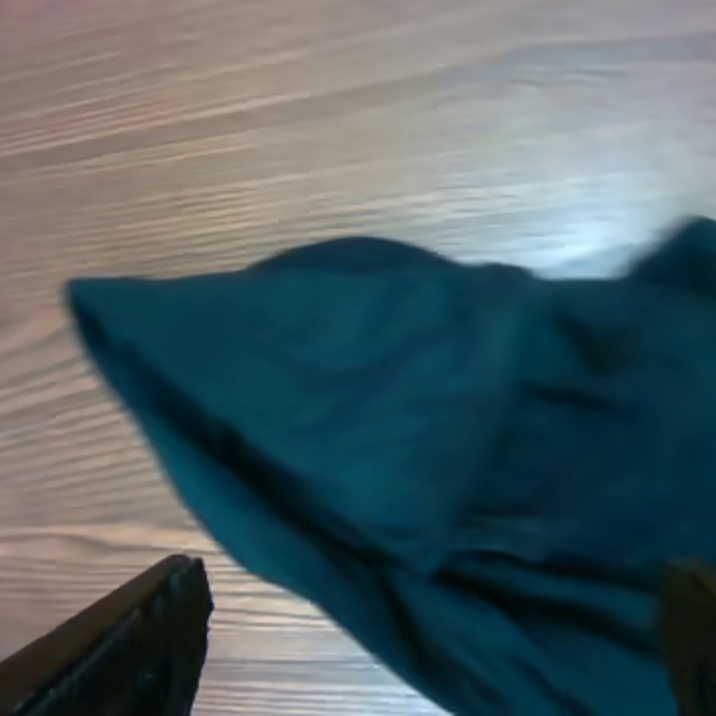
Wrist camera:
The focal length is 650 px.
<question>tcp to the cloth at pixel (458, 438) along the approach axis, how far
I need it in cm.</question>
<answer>Roughly 18.6 centimeters ahead of the tips.</answer>
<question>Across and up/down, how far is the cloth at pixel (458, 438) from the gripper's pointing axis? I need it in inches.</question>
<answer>It's 0.4 inches right and 3.5 inches down.</answer>
